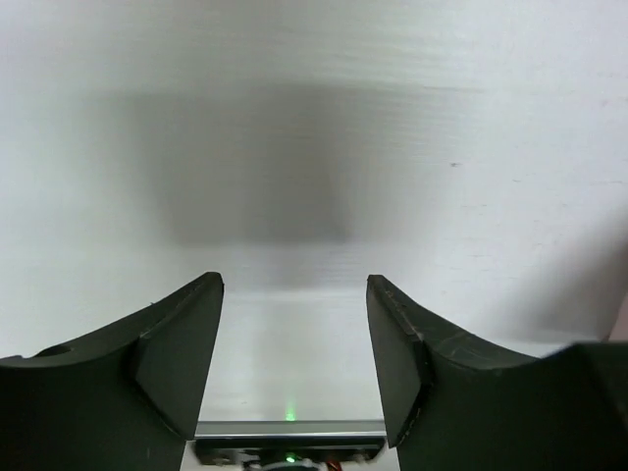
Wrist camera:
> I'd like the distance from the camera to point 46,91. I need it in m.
approx. 0.112 m
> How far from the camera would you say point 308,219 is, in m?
approx. 0.158 m
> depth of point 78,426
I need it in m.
approx. 0.062 m
